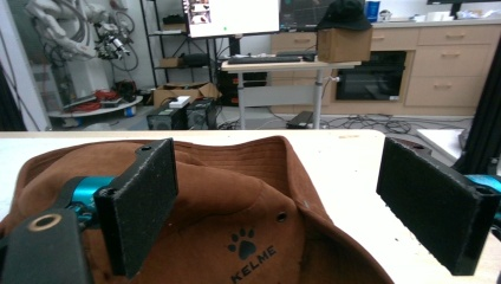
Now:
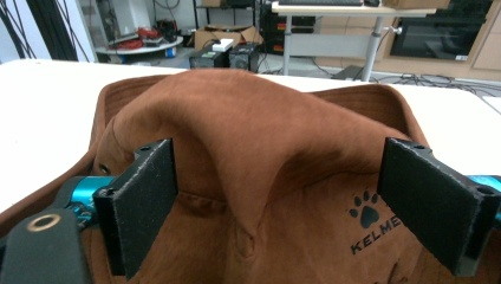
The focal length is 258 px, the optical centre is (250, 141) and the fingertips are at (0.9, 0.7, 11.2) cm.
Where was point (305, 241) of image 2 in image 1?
[184, 277]
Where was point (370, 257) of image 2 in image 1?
out of view
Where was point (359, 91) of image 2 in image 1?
[268, 142]
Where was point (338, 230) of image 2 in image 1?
[217, 264]
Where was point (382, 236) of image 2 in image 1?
[260, 264]
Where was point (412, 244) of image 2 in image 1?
[290, 269]
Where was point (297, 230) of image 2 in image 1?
[176, 267]
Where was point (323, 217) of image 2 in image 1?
[201, 254]
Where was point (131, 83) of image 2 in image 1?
[59, 154]
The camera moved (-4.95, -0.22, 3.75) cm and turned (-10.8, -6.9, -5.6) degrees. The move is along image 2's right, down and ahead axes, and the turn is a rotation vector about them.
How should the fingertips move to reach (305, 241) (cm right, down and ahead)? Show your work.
Match in image 1: (184, 277)
Lens distortion: small
Without the rotation = (184, 277) rotated by (10.8, 6.9, 5.6) degrees = (210, 213)
Disparity in x = 210 - 305 = -95 px
Pixels from centre = 210 - 250 = -40 px
Depth = (focal length × move right - pixels from centre × move ahead) / disparity = (258 × (-4.95) - (-40) × 3.75) / (-95) = (-1277.1 - (-150)) / (-95) = -1127.1 / (-95) = 11.9 cm
Right of the camera = (x - centre x) × depth / focal length = (305 - 250) × 11.9 / 258 = 2.5 cm
Down from the camera = (y - centre y) × depth / focal length = (241 - 141) × 11.9 / 258 = 4.6 cm
From the fingertips = (right, down, depth) - fingertips = (2.5, 4.6, 11.9) - (0.9, 0.7, 11.2) = (1.6, 3.9, 0.7) cm
Is that point where the fingertips would close? no
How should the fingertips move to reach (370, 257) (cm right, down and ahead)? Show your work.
Match in image 1: out of view, so can't triangulate
Depth ≈ 13.3 cm
Right of the camera = (x - centre x) × depth / focal length = (370 - 250) × 13.3 / 258 = 6.2 cm
Down from the camera = (y - centre y) × depth / focal length = (257 - 141) × 13.3 / 258 = 6.0 cm
From the fingertips = (right, down, depth) - fingertips = (6.2, 6.0, 13.3) - (0.9, 0.7, 11.2) = (5.3, 5.3, 2.1) cm
Is that point where the fingertips would close? no
